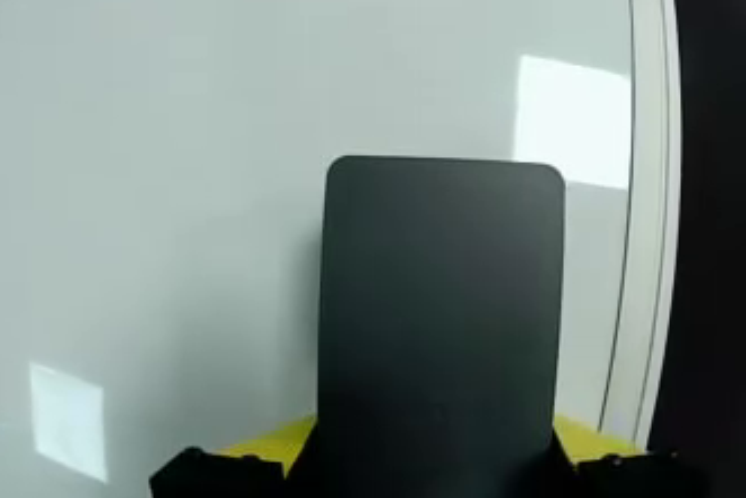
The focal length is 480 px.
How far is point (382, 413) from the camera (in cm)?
8.9
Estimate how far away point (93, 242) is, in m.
0.13
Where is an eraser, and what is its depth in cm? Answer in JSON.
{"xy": [438, 339], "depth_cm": 8.8}
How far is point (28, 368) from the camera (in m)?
0.13
